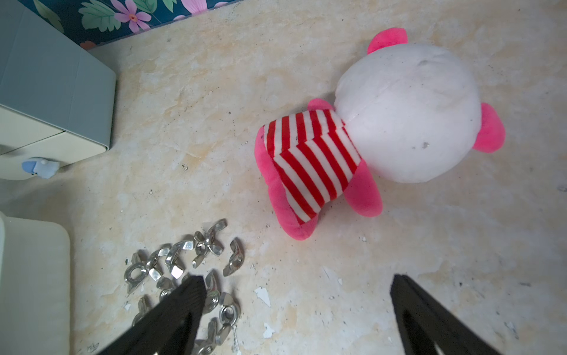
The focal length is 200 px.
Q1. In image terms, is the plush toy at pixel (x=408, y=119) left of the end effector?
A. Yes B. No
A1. B.

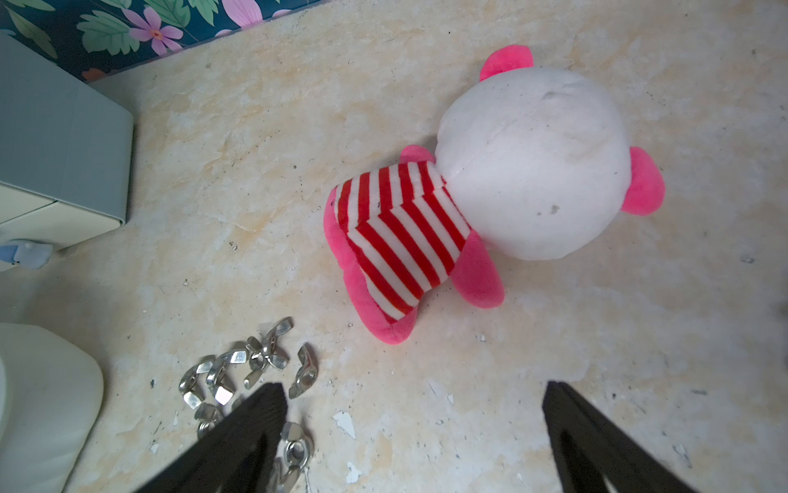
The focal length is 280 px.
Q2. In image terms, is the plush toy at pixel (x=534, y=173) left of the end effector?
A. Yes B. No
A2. B.

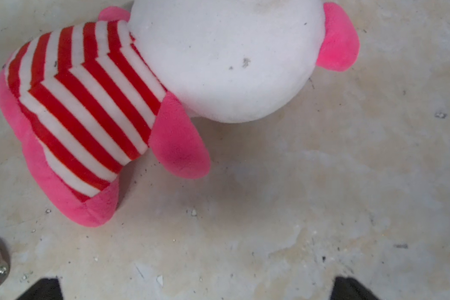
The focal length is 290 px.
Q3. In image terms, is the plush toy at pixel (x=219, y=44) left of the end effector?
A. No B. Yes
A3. A.

